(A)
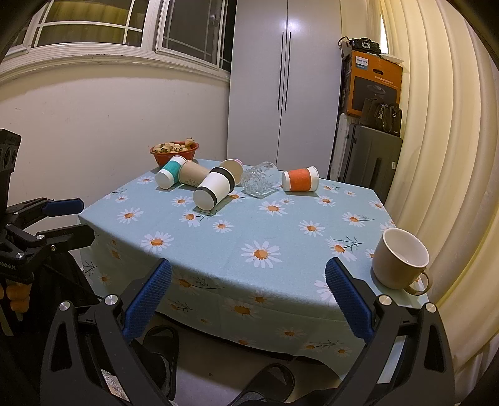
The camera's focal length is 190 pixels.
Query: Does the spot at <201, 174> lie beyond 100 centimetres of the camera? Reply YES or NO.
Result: NO
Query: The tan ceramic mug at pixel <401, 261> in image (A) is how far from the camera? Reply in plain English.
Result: The camera sees the tan ceramic mug at pixel <401, 261> in image (A) at a depth of 19.7 centimetres.
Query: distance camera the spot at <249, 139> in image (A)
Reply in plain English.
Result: The distance between the lens and the spot at <249, 139> in image (A) is 175.8 centimetres.
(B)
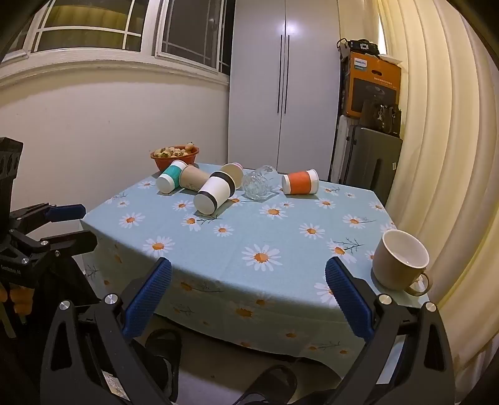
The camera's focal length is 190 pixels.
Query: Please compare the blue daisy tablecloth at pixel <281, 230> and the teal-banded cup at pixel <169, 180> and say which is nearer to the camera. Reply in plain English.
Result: Of the blue daisy tablecloth at pixel <281, 230> and the teal-banded cup at pixel <169, 180>, nearest the camera position is the blue daisy tablecloth.
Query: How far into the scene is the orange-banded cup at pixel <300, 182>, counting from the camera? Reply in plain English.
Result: The range from the camera to the orange-banded cup at pixel <300, 182> is 49.9 centimetres.
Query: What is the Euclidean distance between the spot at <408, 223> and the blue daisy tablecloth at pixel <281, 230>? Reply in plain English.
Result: As the crow flies, the spot at <408, 223> to the blue daisy tablecloth at pixel <281, 230> is 103.8 centimetres.
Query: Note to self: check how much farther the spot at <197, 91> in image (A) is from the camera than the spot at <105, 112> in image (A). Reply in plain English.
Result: Depth-wise, the spot at <197, 91> in image (A) exceeds the spot at <105, 112> in image (A) by 60.6 centimetres.
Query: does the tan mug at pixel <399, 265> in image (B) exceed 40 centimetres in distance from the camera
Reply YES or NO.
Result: NO
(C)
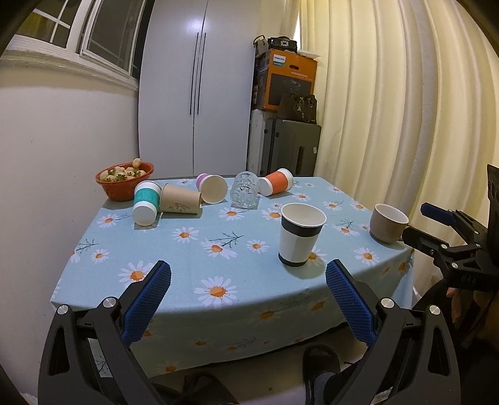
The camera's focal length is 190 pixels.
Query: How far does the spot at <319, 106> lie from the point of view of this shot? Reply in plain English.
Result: From the lens, the spot at <319, 106> is about 137.4 centimetres away.
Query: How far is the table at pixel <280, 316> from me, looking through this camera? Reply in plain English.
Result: The table at pixel <280, 316> has a depth from the camera of 28.2 centimetres.
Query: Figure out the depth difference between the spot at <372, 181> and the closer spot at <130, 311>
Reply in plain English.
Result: From the camera, the spot at <372, 181> is more distant than the spot at <130, 311> by 94.4 centimetres.
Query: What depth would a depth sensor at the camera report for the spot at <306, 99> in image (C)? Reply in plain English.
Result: In camera coordinates, the spot at <306, 99> in image (C) has a depth of 128.5 centimetres.
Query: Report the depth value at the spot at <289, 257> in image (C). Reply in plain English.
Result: The distance between the lens and the spot at <289, 257> in image (C) is 30.7 centimetres.
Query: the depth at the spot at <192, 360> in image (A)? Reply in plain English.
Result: In camera coordinates, the spot at <192, 360> in image (A) has a depth of 44.1 centimetres.
